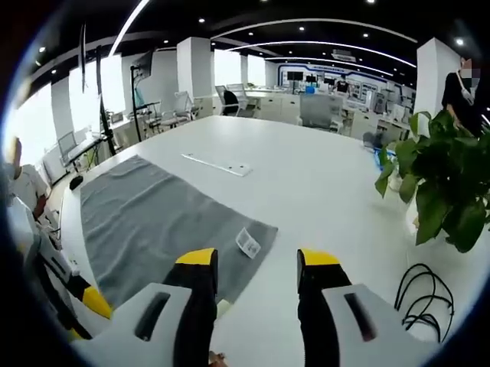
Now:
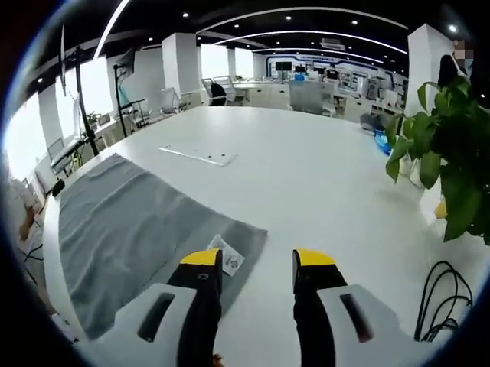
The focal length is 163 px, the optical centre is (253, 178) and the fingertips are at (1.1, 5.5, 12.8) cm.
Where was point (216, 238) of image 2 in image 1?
[243, 231]
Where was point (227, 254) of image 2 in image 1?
[250, 242]
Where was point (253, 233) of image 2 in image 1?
[267, 230]
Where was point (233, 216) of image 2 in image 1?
[252, 217]
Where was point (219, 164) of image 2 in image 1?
[239, 175]
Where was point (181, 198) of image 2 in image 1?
[210, 201]
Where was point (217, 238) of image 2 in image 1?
[243, 231]
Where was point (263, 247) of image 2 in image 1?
[273, 242]
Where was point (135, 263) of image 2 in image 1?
[171, 251]
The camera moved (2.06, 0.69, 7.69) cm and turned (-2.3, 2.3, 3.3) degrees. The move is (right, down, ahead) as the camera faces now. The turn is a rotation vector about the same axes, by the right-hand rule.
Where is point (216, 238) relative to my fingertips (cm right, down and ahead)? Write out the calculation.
In image 1: (243, 231)
Lens distortion: too large to triangulate
Depth ≈ 17.3 cm
Right of the camera ≈ -4.2 cm
Down from the camera ≈ 7.0 cm
From the fingertips = (right, down, depth) - fingertips = (-4.2, 7.0, 17.3) - (1.1, 5.5, 12.8) = (-5.3, 1.5, 4.5) cm
Between the fingers? no
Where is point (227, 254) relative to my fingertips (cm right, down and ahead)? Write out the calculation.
In image 1: (250, 242)
Lens distortion: too large to triangulate
Depth ≈ 17.5 cm
Right of the camera ≈ -3.0 cm
Down from the camera ≈ 9.0 cm
From the fingertips = (right, down, depth) - fingertips = (-3.0, 9.0, 17.5) - (1.1, 5.5, 12.8) = (-4.1, 3.5, 4.7) cm
Between the fingers? no
